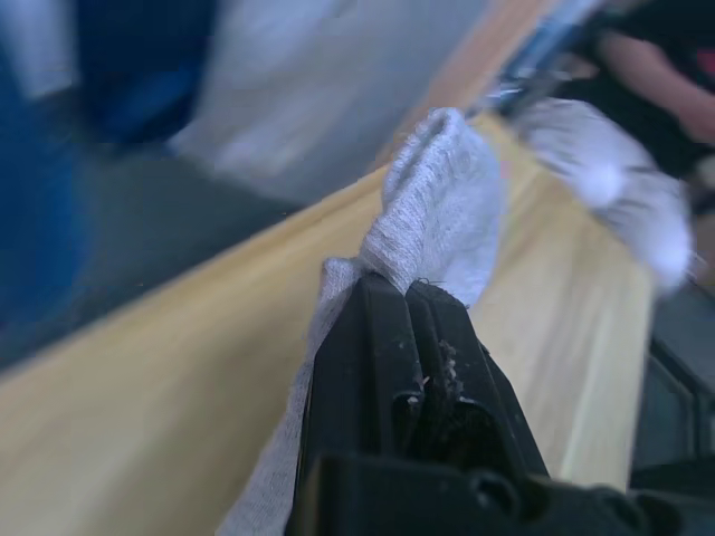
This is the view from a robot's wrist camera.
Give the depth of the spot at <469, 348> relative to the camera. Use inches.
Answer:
About 2.7 inches
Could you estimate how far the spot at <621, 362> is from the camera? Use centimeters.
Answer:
About 32.9 centimeters
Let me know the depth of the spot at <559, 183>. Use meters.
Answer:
About 0.518 meters
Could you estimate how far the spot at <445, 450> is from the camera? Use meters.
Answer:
About 0.063 meters
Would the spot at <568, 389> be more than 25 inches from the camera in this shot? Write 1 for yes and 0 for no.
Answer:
0
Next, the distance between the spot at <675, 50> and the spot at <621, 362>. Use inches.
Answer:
About 33.8 inches
